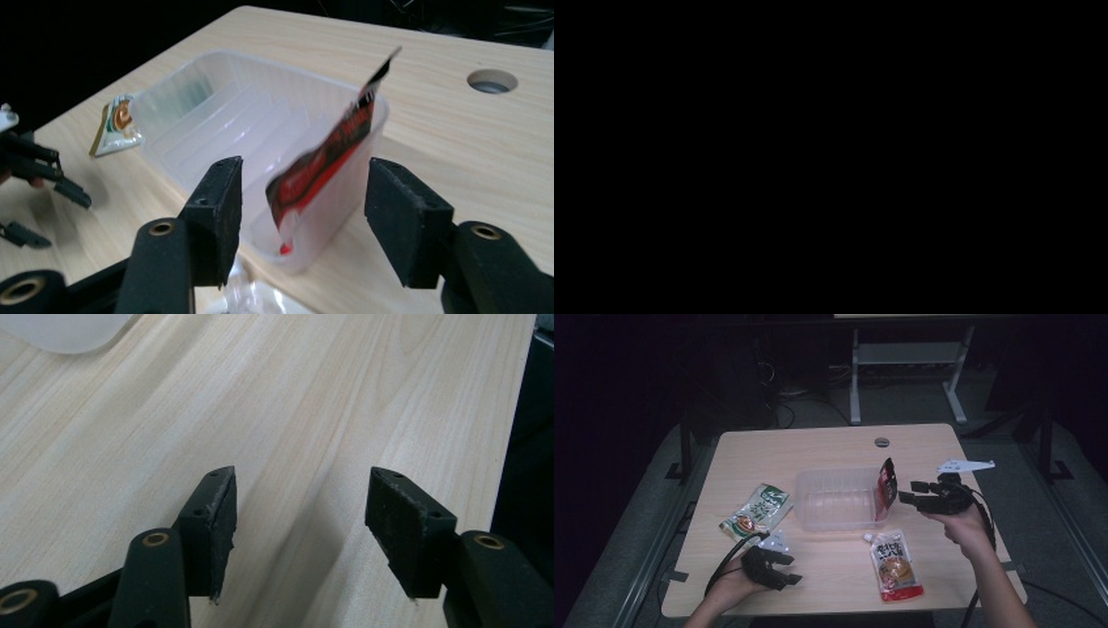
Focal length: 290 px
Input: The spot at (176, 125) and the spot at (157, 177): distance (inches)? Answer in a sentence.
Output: It comes to 3.3 inches.
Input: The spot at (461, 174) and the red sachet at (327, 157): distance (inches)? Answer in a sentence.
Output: It comes to 6.4 inches.
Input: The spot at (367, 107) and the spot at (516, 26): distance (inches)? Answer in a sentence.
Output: It comes to 66.0 inches.
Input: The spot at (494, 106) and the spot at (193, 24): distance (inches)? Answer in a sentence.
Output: It comes to 43.4 inches.
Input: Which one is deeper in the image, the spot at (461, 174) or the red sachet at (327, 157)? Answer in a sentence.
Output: It would be the spot at (461, 174).
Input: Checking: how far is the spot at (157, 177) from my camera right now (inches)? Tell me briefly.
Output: 13.6 inches from the camera.
